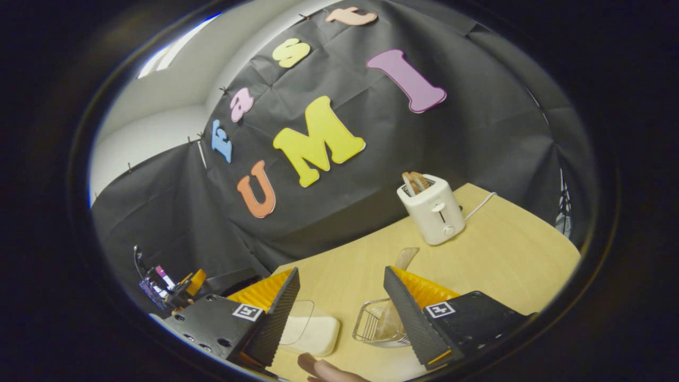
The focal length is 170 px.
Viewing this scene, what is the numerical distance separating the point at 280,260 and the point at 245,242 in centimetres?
33.3

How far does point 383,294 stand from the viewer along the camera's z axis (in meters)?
0.354

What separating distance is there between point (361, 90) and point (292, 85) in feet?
1.130

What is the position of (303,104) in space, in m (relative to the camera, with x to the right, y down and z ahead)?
(-0.138, -0.483, 0.608)

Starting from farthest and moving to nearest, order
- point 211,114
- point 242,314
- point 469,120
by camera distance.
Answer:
point 211,114
point 469,120
point 242,314

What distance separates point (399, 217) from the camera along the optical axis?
2.214 feet

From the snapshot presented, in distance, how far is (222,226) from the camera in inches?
45.04

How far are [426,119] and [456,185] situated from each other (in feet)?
0.976

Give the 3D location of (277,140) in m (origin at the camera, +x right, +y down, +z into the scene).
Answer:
(-0.277, -0.349, 0.732)

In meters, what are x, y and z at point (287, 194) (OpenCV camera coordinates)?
(-0.237, -0.063, 0.826)

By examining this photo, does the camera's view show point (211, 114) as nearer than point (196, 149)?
Yes

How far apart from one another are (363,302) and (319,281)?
26.6 centimetres

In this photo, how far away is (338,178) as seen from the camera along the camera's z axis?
678 mm

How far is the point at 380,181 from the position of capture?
0.615m

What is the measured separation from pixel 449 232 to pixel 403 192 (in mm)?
187

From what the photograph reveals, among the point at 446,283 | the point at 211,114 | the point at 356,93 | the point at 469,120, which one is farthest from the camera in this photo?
the point at 211,114

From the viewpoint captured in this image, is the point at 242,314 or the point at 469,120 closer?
the point at 242,314

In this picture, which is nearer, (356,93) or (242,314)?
(242,314)

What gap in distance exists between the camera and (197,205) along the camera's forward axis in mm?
1043

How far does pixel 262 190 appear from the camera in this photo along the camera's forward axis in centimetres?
90.9

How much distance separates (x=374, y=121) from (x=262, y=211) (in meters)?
0.793

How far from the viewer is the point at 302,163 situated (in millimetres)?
723

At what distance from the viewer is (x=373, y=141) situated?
562 mm
